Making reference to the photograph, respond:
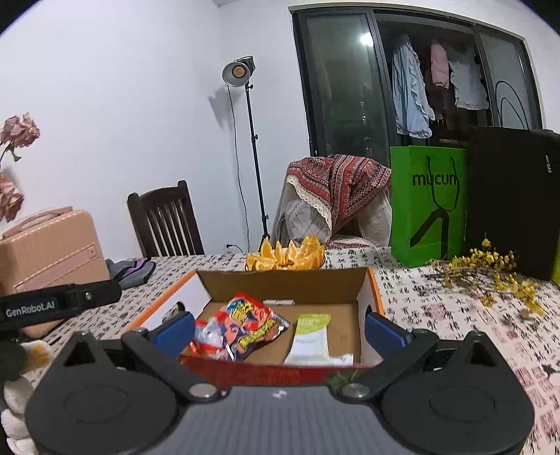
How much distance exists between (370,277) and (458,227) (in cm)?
32.8

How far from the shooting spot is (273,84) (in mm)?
1664

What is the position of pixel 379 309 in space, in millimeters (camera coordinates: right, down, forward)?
(121, 70, 300)

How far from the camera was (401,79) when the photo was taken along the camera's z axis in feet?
6.51

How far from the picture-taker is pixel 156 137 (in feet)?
3.47

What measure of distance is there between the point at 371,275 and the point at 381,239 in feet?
3.10

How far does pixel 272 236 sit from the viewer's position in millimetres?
1406

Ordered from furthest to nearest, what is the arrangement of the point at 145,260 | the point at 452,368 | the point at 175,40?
the point at 175,40 > the point at 145,260 > the point at 452,368

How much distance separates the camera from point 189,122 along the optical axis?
133.3 cm

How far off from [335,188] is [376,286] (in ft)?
2.77

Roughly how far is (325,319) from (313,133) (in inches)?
71.38

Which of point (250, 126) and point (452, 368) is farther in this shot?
point (250, 126)

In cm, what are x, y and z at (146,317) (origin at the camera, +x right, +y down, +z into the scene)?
(-20.4, 9.9, 34.8)

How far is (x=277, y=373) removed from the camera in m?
0.24

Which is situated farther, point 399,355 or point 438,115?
point 438,115

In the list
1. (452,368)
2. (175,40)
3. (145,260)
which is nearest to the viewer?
(452,368)

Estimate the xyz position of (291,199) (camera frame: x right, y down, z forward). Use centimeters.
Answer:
(5.1, -25.9, 125.0)

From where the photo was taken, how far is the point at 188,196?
1260 mm

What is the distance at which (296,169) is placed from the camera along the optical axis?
1244 mm

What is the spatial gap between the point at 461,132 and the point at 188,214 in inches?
114.63

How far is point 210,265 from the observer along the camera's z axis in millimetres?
718

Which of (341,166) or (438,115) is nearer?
(341,166)

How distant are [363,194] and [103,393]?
1.19 meters
